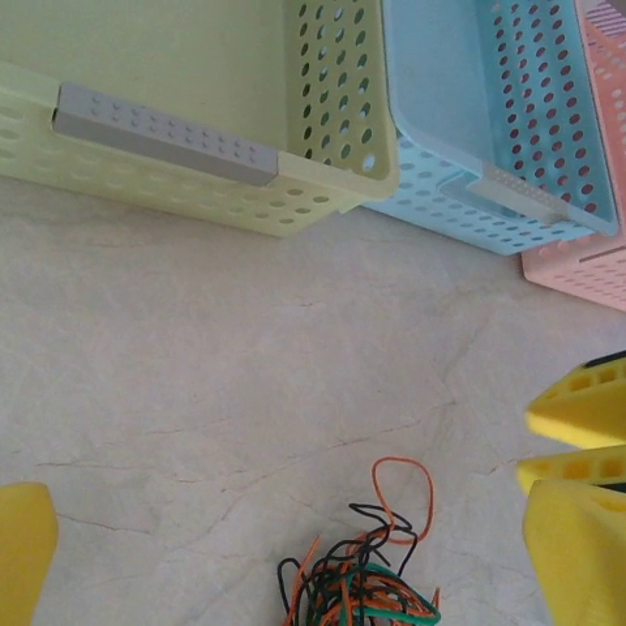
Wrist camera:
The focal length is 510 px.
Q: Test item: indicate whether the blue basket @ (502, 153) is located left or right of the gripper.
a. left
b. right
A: b. right
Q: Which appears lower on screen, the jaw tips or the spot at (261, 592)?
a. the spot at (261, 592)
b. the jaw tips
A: a. the spot at (261, 592)
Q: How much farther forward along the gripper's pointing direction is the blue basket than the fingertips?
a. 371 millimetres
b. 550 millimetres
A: a. 371 millimetres
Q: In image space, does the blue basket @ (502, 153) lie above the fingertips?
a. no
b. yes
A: b. yes
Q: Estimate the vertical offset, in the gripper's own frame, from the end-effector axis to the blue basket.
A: Up 7 millimetres.
